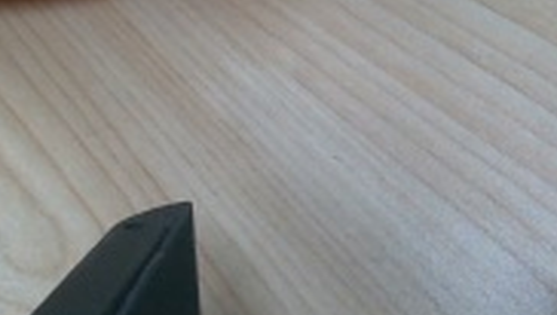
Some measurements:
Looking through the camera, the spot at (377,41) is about 137mm away.
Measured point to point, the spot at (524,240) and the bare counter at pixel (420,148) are 25mm apart.
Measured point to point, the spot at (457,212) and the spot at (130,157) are 60mm apart.
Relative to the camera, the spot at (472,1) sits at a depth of 142mm.
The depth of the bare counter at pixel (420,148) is 122mm.
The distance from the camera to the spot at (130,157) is 126mm.
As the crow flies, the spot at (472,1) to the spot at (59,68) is 87mm.
